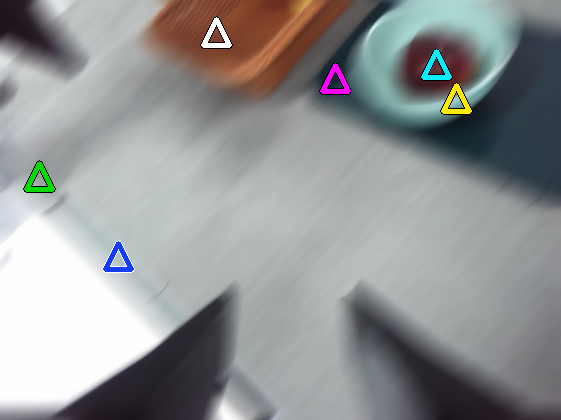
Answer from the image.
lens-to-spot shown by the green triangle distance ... 0.507 meters
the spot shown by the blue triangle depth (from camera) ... 0.406 meters
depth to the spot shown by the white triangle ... 0.511 meters
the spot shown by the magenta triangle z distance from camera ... 0.420 meters
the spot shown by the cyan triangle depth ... 0.320 meters
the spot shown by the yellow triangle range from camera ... 0.297 meters
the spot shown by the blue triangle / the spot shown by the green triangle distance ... 0.198 meters
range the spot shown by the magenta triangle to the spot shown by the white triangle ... 0.190 meters
